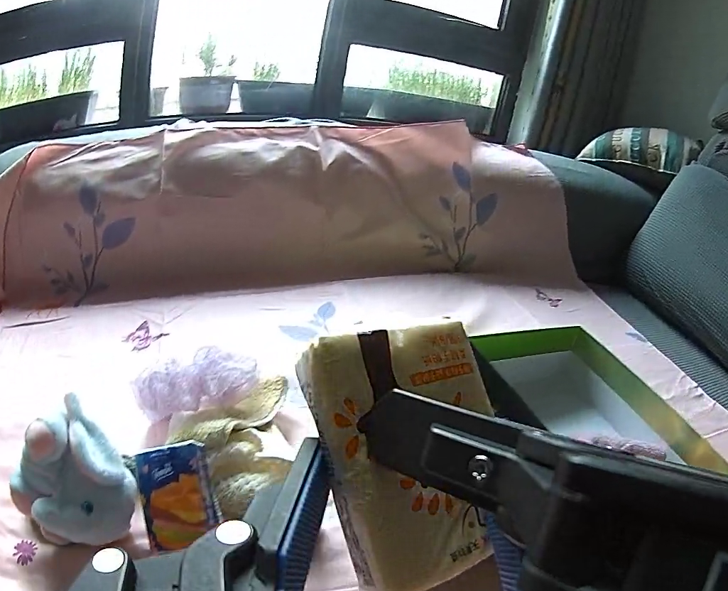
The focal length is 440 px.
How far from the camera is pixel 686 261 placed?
0.69 metres

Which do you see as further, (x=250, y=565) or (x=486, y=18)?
(x=486, y=18)

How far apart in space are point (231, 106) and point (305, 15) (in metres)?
0.36

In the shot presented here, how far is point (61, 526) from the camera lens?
19.5cm

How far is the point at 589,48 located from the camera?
1.09m

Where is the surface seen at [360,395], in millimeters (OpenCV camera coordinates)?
(-1, 25, 109)

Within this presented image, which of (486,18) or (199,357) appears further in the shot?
(486,18)

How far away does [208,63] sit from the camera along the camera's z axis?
1132mm

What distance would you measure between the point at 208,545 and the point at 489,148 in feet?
2.69

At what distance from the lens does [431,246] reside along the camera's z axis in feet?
2.29

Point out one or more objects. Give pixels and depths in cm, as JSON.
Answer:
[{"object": "cream towel", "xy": [239, 437], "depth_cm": 30.7}, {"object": "small blue tissue packet", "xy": [175, 501], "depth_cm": 24.5}, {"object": "pale blue plush elephant", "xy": [72, 487], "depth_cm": 21.8}, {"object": "pink-covered backrest", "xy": [268, 210], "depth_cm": 61.6}]

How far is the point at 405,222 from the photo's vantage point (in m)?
0.69

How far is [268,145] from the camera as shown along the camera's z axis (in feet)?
2.09

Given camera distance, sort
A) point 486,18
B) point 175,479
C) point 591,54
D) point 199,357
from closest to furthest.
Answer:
point 175,479
point 199,357
point 591,54
point 486,18

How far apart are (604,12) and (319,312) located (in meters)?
1.33

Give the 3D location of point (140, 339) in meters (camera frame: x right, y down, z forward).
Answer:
(-0.262, 0.045, 0.461)

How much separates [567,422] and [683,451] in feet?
0.43

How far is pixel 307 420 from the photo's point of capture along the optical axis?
0.38m
